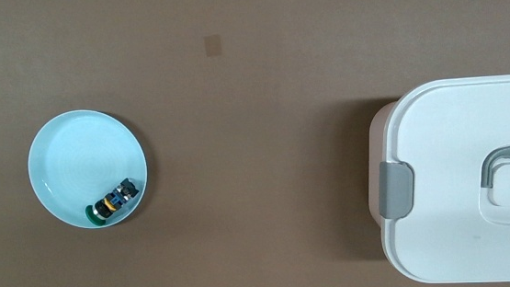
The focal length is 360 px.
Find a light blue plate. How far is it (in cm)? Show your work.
Pixel: (84, 151)
Edges: (28, 169), (146, 169)
Size in pixels = 146 - 28 = 118 px
Physical size ~ 18.2 cm
Depth = focal length * physical size / size in pixels = 360 * 18.2 / 118 = 55.5 cm
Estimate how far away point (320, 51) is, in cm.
52.2
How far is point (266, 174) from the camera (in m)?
0.56
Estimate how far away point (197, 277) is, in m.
0.59
